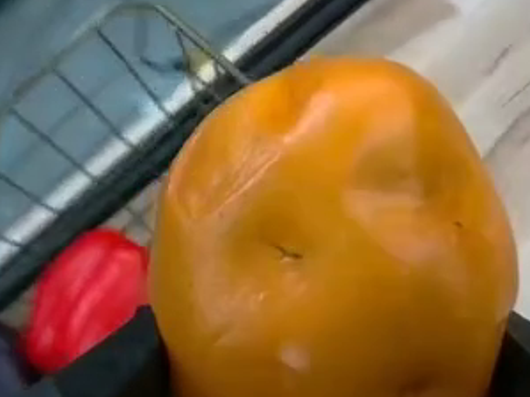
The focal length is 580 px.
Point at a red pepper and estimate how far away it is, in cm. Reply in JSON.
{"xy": [87, 302], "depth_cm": 28.7}
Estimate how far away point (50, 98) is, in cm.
136.1
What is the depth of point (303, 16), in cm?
37.3
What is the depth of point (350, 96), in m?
0.086
